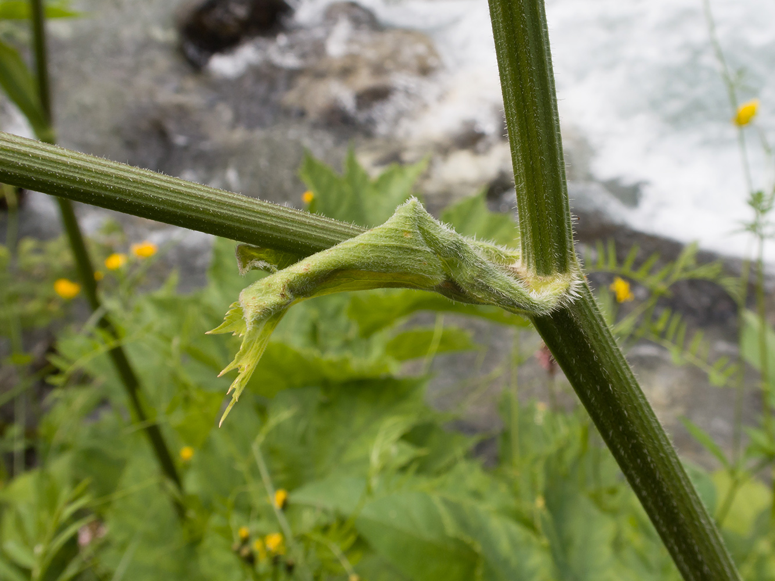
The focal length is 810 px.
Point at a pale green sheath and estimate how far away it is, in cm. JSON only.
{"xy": [383, 269], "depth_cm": 17.2}
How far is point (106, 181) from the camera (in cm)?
16.8
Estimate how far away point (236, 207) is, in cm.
17.1
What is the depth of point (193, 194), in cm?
17.0
